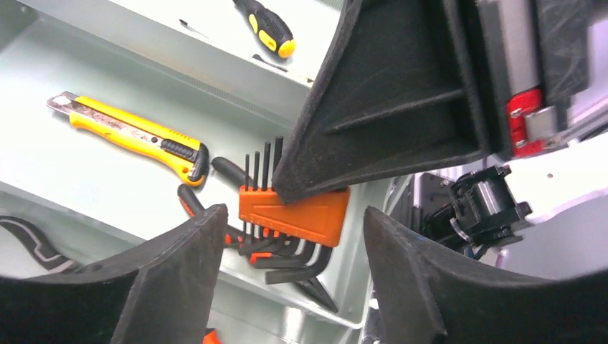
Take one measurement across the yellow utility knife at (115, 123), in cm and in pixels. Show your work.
True size ≈ 14.2 cm
Opposite edges: (59, 95), (208, 170)
Size in the image = √((208 − 59)² + (170 − 95)²) = 167 px
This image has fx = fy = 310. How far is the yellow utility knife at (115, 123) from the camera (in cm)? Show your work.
Distance from the camera = focal length × true size / size in the image = 310 × 14.2 / 167 = 26.4 cm
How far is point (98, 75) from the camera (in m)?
0.290
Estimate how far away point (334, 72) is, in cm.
10.6
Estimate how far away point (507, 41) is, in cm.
7.8
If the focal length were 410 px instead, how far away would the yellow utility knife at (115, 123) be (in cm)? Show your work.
Distance from the camera = focal length × true size / size in the image = 410 × 14.2 / 167 = 34.9 cm
